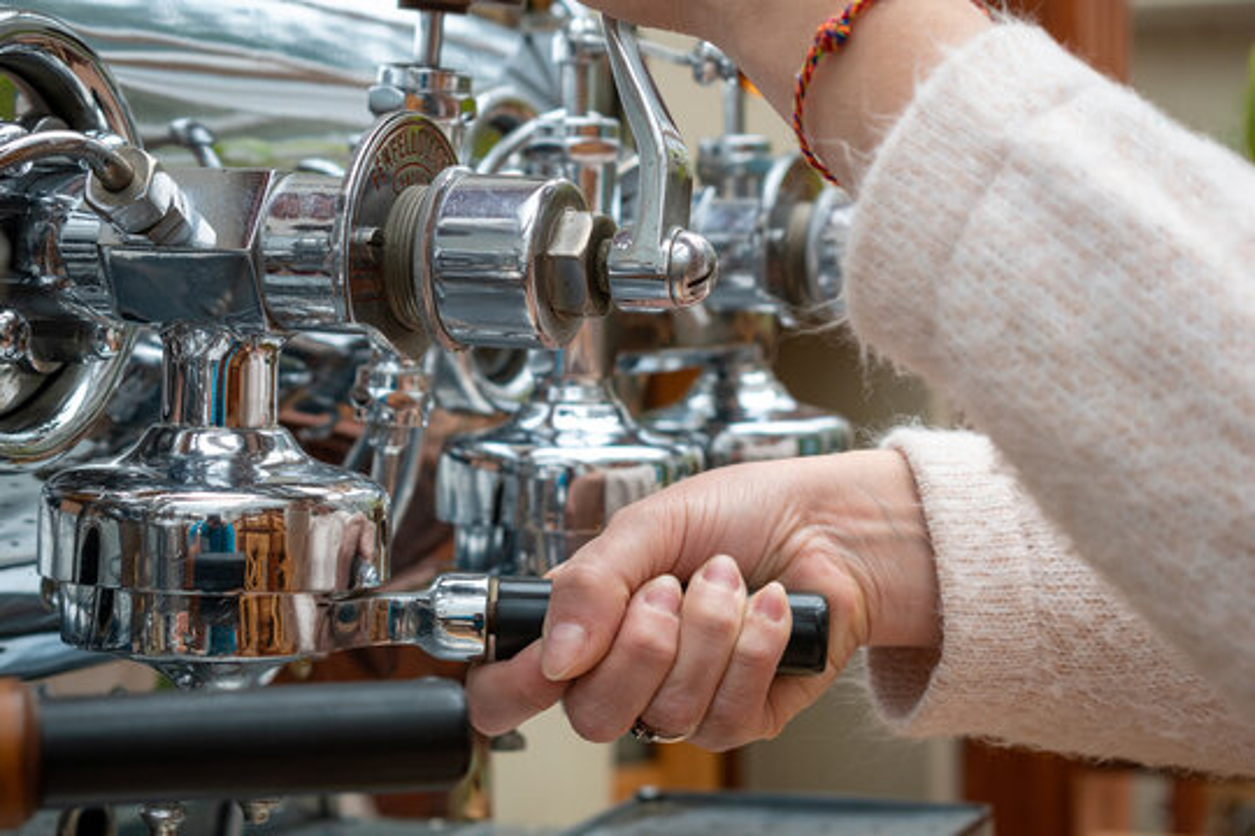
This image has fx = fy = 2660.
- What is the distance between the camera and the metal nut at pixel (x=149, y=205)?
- 73.9 cm.
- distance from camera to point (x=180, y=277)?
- 75.1 cm.
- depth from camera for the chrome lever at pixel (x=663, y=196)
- 77.0 cm.
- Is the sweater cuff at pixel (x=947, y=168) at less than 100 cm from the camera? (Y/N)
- Y.
